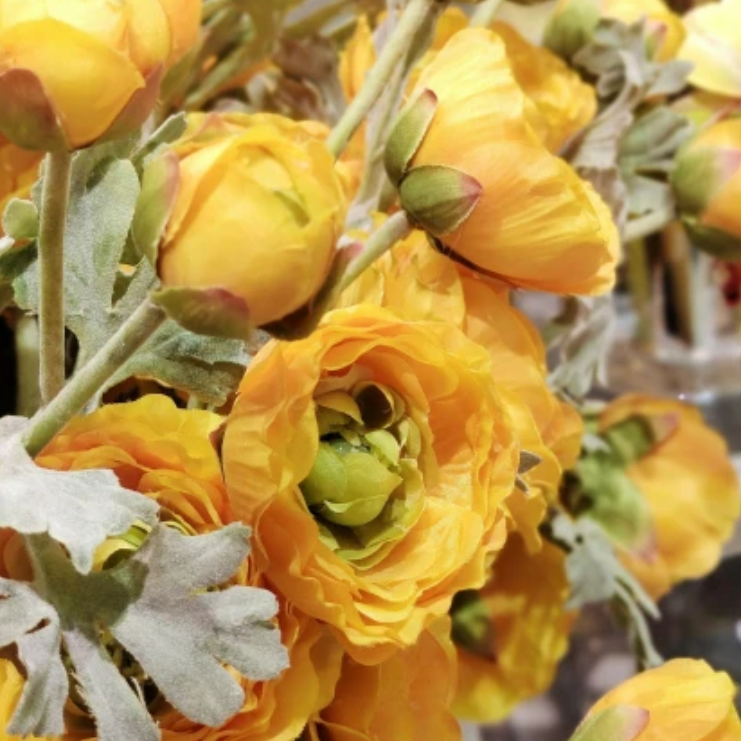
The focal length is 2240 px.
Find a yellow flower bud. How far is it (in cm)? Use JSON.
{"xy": [506, 173], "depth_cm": 46.6}
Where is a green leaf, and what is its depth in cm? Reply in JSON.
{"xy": [159, 641], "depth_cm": 44.5}
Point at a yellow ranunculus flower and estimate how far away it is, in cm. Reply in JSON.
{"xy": [200, 506], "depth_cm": 47.2}
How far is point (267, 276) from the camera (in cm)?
41.8
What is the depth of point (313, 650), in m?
0.478
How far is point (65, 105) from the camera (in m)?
0.433
